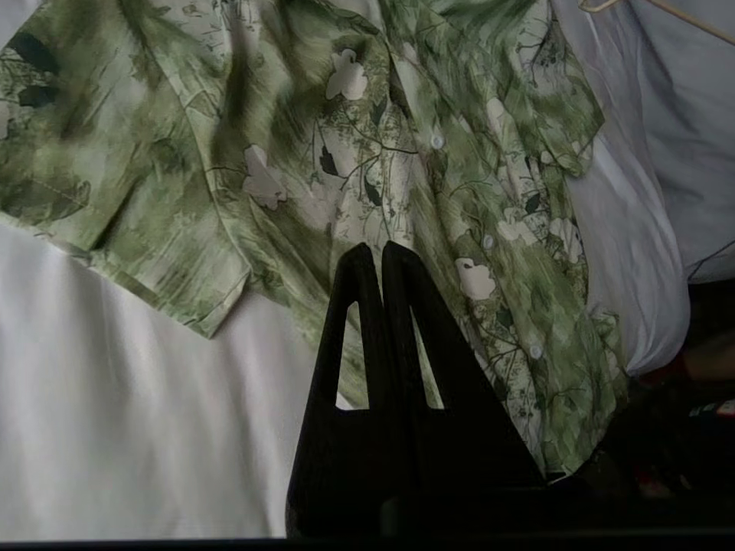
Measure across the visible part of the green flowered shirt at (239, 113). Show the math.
Real span ≈ 50.4 cm
Edge pixels: (22, 27), (582, 249)
Span in pixels = √((582 - 22)² + (249 - 27)²) = 602 px
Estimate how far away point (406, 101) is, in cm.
41.8
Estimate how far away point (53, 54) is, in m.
0.29
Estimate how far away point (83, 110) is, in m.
0.29
